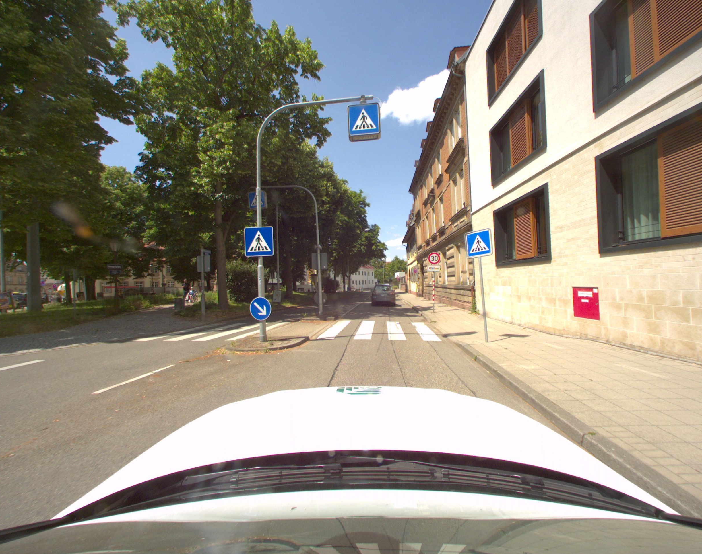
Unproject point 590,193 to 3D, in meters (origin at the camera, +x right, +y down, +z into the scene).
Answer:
(5.30, -1.83, 6.10)

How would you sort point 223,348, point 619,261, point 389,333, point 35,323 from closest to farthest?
point 619,261 < point 223,348 < point 389,333 < point 35,323

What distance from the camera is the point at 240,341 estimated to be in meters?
7.27

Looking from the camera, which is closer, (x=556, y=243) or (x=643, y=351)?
(x=643, y=351)

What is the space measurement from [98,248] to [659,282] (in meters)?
26.5

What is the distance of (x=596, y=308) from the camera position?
6.04m

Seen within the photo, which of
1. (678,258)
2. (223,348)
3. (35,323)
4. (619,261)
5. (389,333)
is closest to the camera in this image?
(678,258)

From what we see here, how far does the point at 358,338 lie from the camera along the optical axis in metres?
7.94

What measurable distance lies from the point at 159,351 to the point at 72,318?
7.87m

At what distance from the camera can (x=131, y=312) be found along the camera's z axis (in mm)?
15239

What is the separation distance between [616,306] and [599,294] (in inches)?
16.3

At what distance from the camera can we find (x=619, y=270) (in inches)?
215

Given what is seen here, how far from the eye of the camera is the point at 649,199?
17.5 ft

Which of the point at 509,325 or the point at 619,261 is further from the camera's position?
the point at 509,325

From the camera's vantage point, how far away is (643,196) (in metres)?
5.58

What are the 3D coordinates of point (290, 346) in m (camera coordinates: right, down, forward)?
(-1.49, 1.71, 6.88)

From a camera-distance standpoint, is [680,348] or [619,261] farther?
[619,261]

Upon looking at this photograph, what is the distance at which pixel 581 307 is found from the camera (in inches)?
254

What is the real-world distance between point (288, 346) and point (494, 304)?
26.4ft

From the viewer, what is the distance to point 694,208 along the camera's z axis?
4.38 metres

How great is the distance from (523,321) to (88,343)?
13269 mm

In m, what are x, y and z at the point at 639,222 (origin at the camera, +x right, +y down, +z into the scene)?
(5.92, -1.10, 5.62)

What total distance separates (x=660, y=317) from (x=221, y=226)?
16060 millimetres
